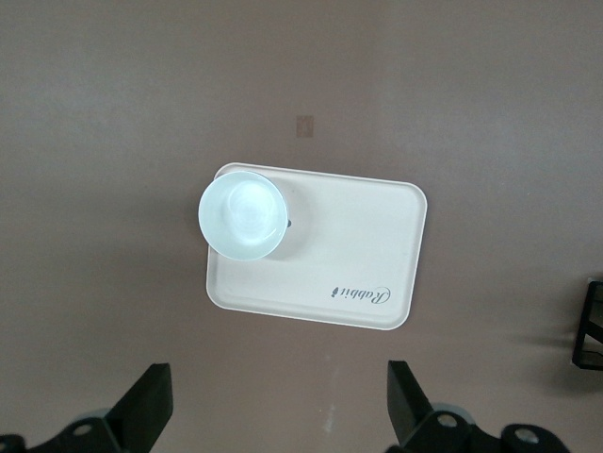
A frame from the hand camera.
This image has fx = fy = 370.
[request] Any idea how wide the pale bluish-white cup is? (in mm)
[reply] Approx. 118 millimeters
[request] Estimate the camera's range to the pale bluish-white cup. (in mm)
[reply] Approx. 526 millimeters
